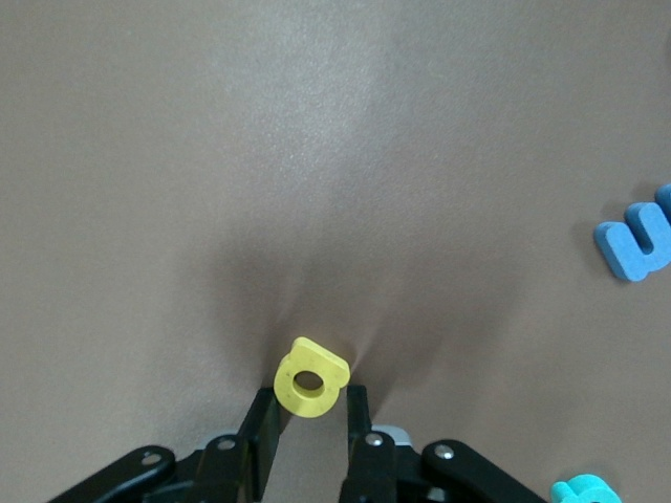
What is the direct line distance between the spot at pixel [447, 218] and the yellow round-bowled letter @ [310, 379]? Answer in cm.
8.0 centimeters
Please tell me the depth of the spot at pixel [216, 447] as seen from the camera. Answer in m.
0.115 meters
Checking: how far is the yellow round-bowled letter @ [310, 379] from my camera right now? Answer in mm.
154 millimeters
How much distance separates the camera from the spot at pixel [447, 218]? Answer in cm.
15.1 centimeters
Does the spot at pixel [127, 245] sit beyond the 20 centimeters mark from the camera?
No
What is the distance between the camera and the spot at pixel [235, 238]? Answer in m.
0.149 meters
